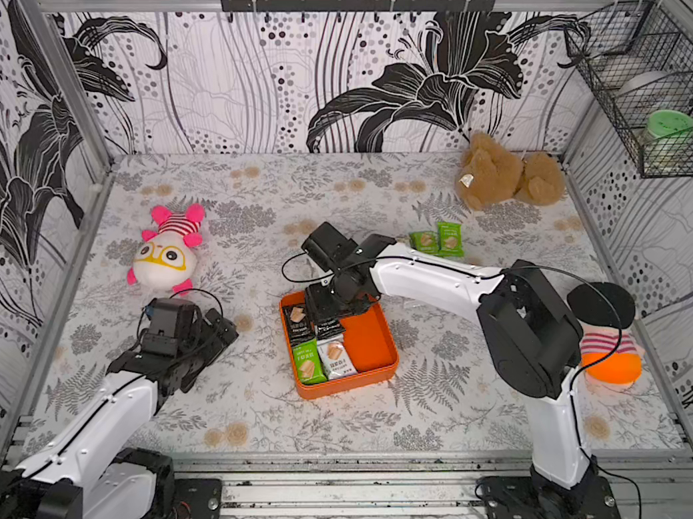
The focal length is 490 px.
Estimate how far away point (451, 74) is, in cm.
110.4
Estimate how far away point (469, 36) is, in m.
1.028
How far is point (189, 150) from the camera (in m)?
1.261
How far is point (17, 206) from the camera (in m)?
0.916
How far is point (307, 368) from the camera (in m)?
0.863
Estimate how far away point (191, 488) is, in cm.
77.1
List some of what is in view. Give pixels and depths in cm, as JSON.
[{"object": "white cookie packet", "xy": [338, 363], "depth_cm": 87.1}, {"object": "pink white plush toy", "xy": [165, 257], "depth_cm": 96.0}, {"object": "green cookie packet", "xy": [309, 363], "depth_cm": 87.0}, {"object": "black wire basket", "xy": [681, 107], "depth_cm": 83.1}, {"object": "brown teddy bear", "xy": [491, 176], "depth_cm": 106.9}, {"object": "green lid cup", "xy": [667, 136], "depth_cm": 73.0}]
